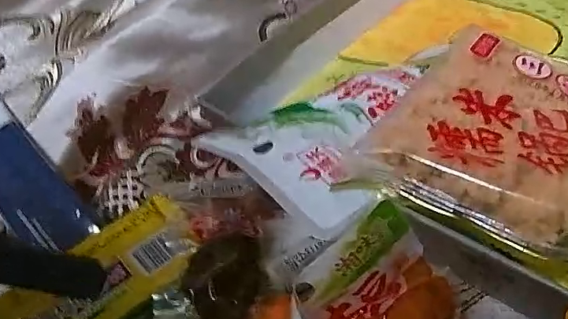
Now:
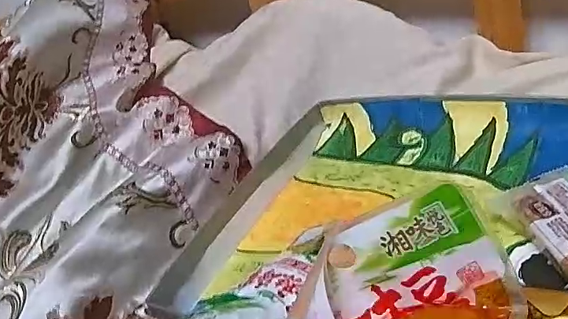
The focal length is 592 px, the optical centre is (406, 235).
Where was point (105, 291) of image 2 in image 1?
[161, 83]
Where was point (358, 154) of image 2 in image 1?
out of view
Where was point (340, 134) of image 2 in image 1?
out of view
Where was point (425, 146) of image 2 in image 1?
out of view
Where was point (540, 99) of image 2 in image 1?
out of view
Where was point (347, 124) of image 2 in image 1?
out of view
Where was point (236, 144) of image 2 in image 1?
out of view
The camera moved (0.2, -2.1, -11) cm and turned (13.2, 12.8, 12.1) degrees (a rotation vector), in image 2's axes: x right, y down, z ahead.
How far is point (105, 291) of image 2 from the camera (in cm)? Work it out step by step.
Match in image 1: (161, 83)
Lens distortion: too large to triangulate
Depth: about 39.5 cm
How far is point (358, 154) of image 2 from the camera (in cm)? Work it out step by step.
Match in image 1: out of view, so can't triangulate
Depth: about 49.6 cm
